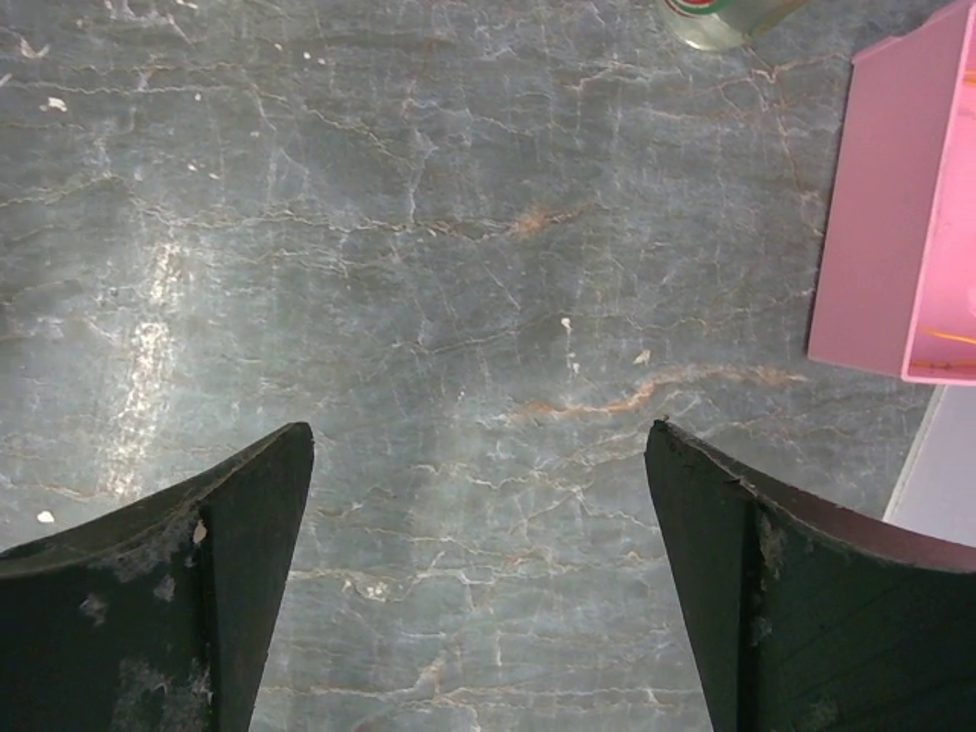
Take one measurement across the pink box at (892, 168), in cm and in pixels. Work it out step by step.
True size ≈ 16.7 cm
Edges: (892, 38), (892, 374)
Apparent size = 374 − 38 = 336 px
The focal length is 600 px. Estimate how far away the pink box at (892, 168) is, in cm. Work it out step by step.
Depth = focal length × true size / apparent size = 600 × 16.7 / 336 = 29.8 cm
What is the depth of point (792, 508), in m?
0.091
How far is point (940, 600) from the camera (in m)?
0.056
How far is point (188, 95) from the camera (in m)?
0.282
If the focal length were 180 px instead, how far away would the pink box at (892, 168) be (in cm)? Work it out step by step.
Depth = focal length × true size / apparent size = 180 × 16.7 / 336 = 8.9 cm
